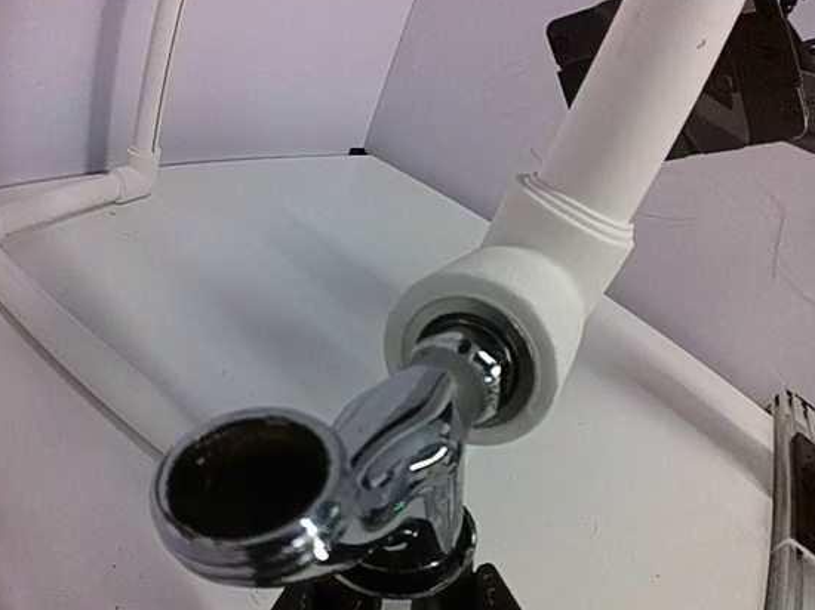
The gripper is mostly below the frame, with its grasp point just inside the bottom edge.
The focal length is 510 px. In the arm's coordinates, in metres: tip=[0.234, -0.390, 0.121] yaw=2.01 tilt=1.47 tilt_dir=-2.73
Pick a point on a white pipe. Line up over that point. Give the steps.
White pipe: at (88, 359)
Where the gripper would land: (400, 583)
Offset right in the picture ≈ -0.149 m
Offset up in the picture ≈ 0.145 m
Picture right, in the arm's axes = (cos(yaw), sin(yaw)) = (cos(2.01), sin(2.01)) = (-0.425, 0.905)
Picture up, in the arm's axes = (-sin(yaw), cos(yaw)) = (-0.905, -0.425)
Move = offset right · picture right + offset up · picture up = -0.149 · (-0.425, 0.905) + 0.145 · (-0.905, -0.425) = (-0.068, -0.196) m
New position = tip + move = (0.234, -0.390) + (-0.068, -0.196) = (0.166, -0.586) m
Distance to move = √((-0.068)² + (-0.196)²) = 0.207 m
Lined up already (within 0.02 m)? 0.207 ≥ 0.02, so no
